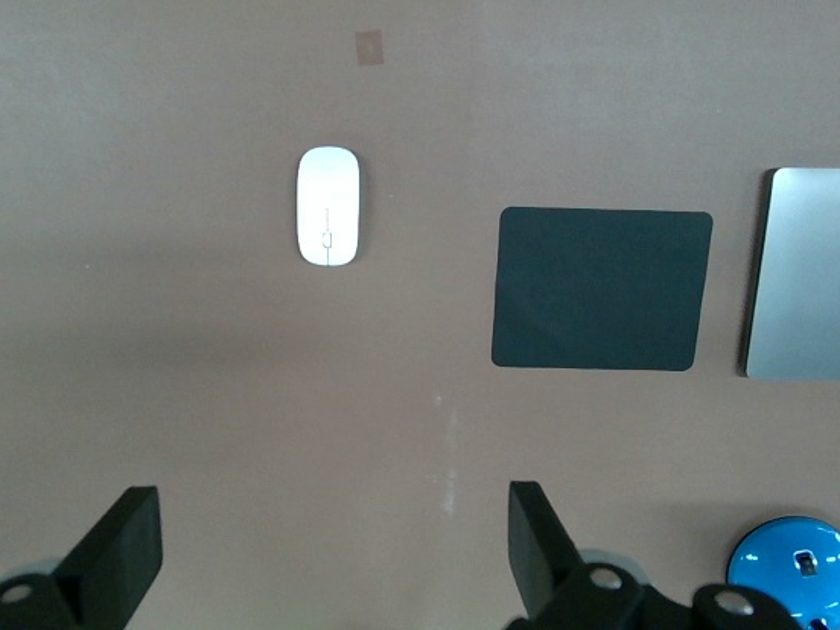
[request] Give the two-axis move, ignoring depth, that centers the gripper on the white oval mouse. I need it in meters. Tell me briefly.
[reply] 0.034 metres left and 0.092 metres up, then it's aligned.
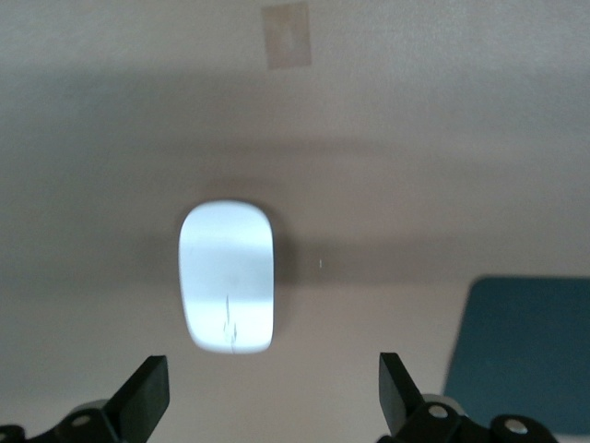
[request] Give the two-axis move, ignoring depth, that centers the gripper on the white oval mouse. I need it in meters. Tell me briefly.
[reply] 0.034 metres left and 0.033 metres up, then it's aligned.
